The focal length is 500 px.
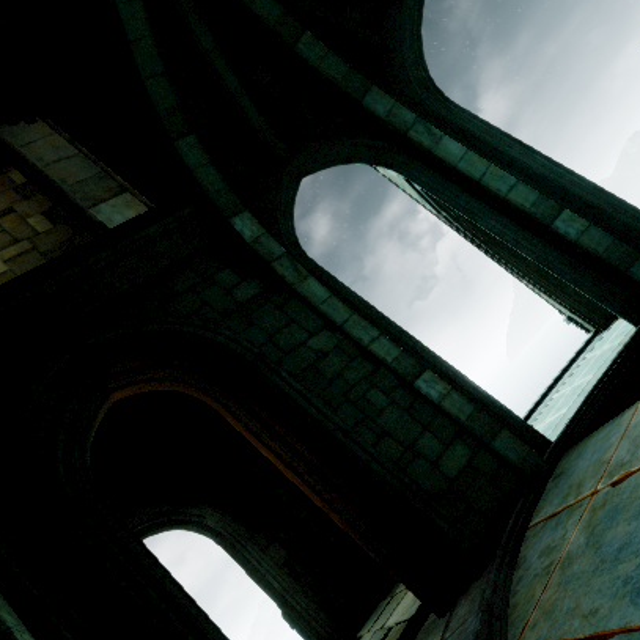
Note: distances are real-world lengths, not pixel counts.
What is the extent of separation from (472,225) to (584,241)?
2989 millimetres

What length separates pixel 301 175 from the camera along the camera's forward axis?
8698 mm

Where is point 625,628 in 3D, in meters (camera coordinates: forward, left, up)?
(2.64, -1.62, -1.64)

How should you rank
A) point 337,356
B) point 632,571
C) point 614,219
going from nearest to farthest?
point 632,571
point 337,356
point 614,219

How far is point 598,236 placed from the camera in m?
7.26

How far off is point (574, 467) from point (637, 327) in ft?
9.39

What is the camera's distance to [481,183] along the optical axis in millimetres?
7814

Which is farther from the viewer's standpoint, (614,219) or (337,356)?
(614,219)

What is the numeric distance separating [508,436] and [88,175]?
22.0 feet

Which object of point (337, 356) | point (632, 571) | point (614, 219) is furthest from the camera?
point (614, 219)

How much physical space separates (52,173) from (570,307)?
9.54 m

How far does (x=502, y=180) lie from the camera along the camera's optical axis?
772 centimetres

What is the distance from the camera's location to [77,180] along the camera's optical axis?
7.06 metres

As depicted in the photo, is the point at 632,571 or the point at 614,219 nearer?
the point at 632,571

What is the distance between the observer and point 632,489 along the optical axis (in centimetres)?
381

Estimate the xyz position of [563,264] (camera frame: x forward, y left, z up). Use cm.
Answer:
(763, -362, 80)

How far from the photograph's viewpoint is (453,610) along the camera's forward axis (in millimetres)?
5220

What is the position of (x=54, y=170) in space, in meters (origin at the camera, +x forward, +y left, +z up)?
(7.09, 3.75, 2.08)

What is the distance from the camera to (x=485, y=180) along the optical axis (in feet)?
25.6

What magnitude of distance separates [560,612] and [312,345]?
13.5 ft

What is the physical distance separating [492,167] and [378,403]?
13.5 feet

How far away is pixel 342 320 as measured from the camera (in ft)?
22.9
